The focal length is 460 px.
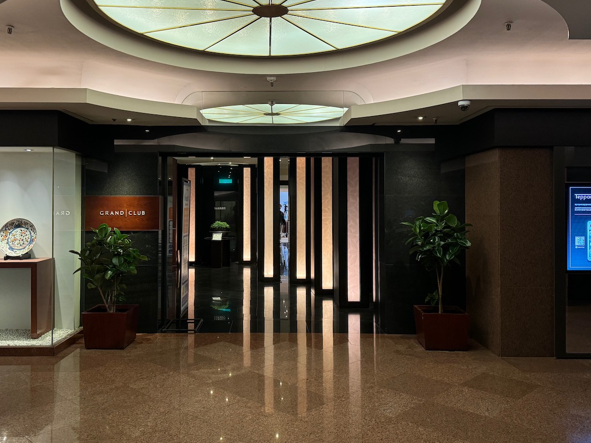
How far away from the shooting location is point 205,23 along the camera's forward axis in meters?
4.84

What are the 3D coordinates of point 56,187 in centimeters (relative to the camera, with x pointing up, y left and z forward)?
(48, 333, 623)

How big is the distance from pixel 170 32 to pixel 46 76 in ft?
6.23

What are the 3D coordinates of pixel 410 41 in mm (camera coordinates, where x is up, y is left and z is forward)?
(2196, -1398, 5638)

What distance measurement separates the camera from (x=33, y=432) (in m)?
4.01

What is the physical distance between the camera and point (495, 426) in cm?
438

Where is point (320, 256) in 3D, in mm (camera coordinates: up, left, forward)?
(-761, -536, 10244)

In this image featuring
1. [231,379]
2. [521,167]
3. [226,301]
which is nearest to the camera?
[231,379]

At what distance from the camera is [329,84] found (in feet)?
23.2

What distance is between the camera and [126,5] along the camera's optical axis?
4.32m

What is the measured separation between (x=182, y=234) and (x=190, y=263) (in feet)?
22.1

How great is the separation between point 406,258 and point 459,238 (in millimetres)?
1059

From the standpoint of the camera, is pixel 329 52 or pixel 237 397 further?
pixel 329 52

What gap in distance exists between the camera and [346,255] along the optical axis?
9.13m

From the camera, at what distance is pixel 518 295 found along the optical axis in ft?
20.9

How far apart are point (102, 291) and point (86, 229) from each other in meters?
1.09

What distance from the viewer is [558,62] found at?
6044 millimetres

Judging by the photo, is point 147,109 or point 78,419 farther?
point 147,109

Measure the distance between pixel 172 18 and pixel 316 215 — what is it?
20.2ft

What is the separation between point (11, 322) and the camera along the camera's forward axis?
672 centimetres

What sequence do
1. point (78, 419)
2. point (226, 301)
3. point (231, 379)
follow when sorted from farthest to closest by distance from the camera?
point (226, 301)
point (231, 379)
point (78, 419)

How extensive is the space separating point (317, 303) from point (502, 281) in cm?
404

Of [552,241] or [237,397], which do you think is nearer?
[237,397]
